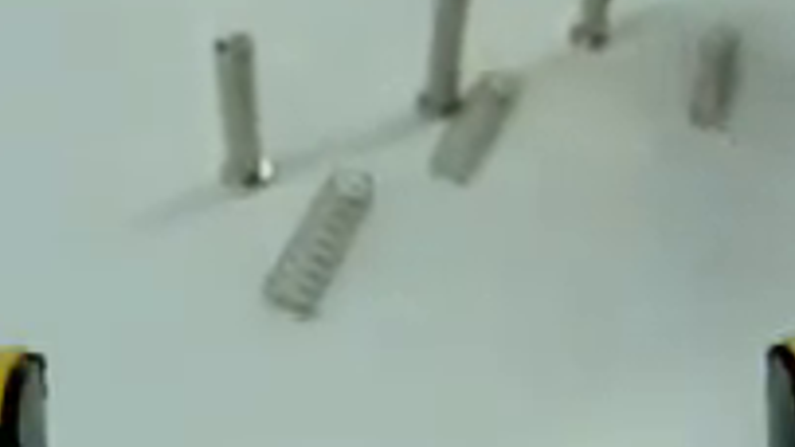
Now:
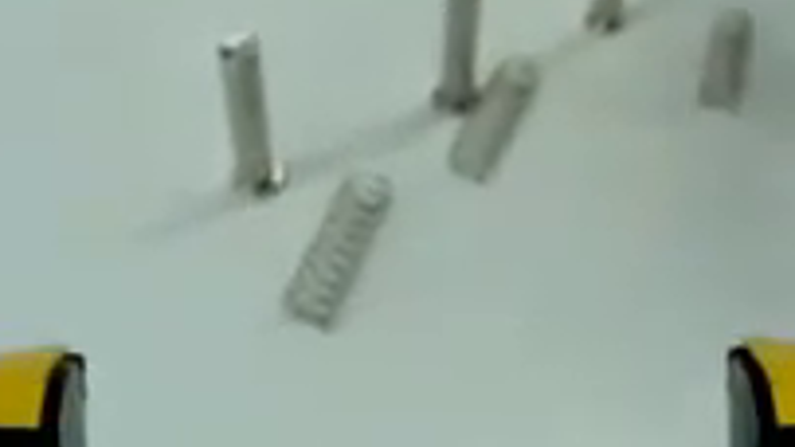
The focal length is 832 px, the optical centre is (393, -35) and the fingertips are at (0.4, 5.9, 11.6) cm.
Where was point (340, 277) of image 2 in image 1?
[322, 269]
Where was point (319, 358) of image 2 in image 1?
[299, 350]
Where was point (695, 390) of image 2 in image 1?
[695, 390]
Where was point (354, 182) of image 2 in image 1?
[339, 178]
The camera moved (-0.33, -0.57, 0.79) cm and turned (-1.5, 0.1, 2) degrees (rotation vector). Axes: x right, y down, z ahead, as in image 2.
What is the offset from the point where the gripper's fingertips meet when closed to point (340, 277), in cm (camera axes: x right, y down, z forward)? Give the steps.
Match in image 1: (322, 269)
Lens distortion: significant, but it mostly cancels in the depth
Corrected for the turn = (322, 269) rotated by (1.5, -0.1, -2) degrees = (331, 247)
Shift in y = 247 - 277 = -30 px
Pixels from centre = 247 - (-35) = 282 px
Depth = (focal length * move down - pixels from centre * move ahead) / shift = (832 * (-0.57) - 282 * 0.79) / (-30) = (-474.24 - 222.78) / (-30) = -697.02 / (-30) = 23.2 cm
Right of the camera: about -1.6 cm
Down from the camera: about 9.2 cm
Offset = (right, down, depth) - fingertips = (-1.6, 9.2, 23.2) - (0.4, 5.9, 11.6) = (-2.0, 3.3, 11.6) cm
Would closing now pinch that exact spot? no
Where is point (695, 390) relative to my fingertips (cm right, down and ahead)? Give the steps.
Match in image 1: (695, 390)
Lens distortion: too large to triangulate
Depth: about 20.0 cm
Right of the camera: about 8.4 cm
Down from the camera: about 11.9 cm
Offset = (right, down, depth) - fingertips = (8.4, 11.9, 20.0) - (0.4, 5.9, 11.6) = (8.0, 6.0, 8.4) cm
Would closing now pinch that exact spot? no
